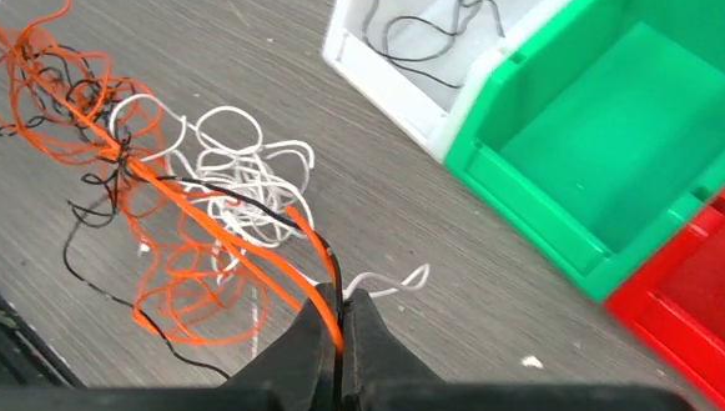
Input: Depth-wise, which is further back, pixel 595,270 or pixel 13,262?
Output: pixel 13,262
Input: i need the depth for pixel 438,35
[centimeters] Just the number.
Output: 39.9
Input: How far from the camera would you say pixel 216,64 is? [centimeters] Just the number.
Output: 44.1
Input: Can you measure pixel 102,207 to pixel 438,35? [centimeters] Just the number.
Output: 28.7
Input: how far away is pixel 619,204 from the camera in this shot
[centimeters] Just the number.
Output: 33.0
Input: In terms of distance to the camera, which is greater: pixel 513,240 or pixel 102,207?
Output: pixel 102,207
